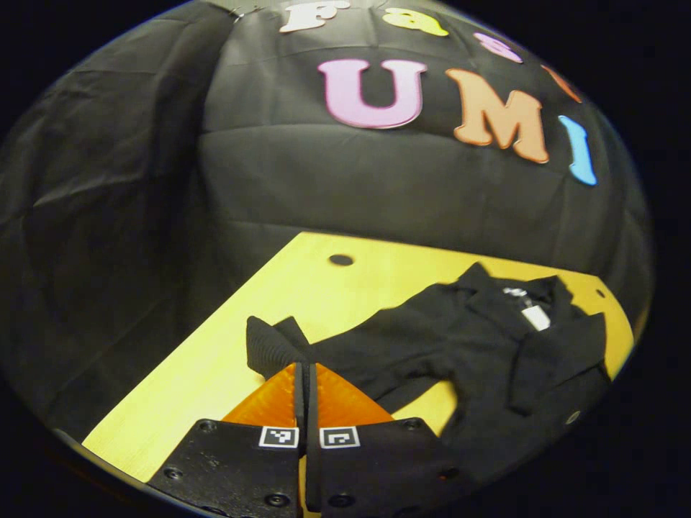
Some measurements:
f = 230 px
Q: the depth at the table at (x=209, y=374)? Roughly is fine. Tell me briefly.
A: The table at (x=209, y=374) sits about 6 inches away.
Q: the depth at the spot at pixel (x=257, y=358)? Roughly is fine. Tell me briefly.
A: The spot at pixel (x=257, y=358) sits about 6 inches away.
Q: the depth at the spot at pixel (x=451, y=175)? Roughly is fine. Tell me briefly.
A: The spot at pixel (x=451, y=175) sits about 20 inches away.
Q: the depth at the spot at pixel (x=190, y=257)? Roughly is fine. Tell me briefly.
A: The spot at pixel (x=190, y=257) sits about 22 inches away.
